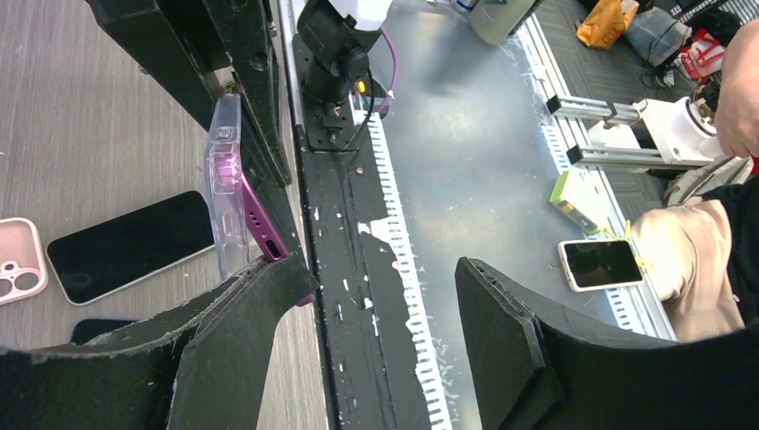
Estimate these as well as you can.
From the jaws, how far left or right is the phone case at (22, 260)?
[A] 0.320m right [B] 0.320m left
B
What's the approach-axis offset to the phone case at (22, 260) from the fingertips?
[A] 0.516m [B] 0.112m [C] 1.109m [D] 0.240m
B
